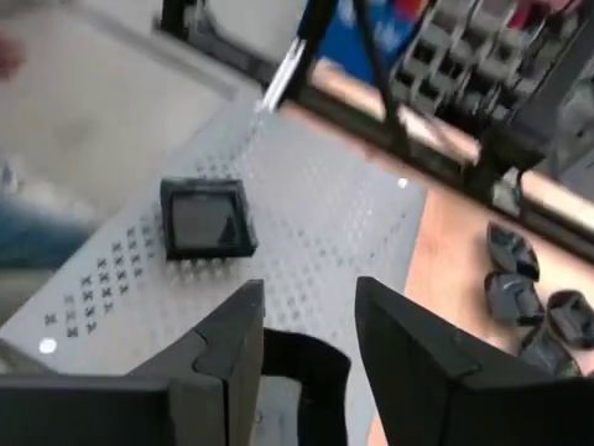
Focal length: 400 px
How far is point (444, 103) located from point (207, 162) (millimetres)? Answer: 2116 mm
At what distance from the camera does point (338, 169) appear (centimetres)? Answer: 40.8 cm
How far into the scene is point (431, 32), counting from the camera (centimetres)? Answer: 202.7 cm
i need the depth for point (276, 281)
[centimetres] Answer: 30.6 cm
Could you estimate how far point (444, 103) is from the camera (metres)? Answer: 2.195 m
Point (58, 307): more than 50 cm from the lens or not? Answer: no
